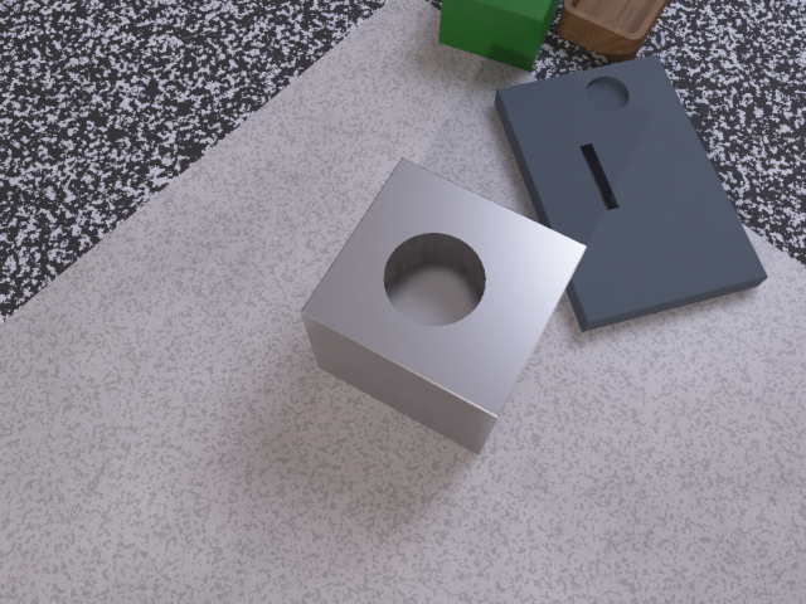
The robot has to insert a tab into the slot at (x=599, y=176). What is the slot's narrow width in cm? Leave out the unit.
0.6
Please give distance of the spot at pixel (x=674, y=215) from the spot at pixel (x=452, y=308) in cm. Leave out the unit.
11.9
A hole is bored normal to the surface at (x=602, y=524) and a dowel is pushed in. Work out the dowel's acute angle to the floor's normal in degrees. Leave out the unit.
0
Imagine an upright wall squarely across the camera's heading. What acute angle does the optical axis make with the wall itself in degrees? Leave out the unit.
22
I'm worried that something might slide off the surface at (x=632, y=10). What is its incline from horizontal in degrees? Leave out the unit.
0
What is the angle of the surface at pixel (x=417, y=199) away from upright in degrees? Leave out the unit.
90
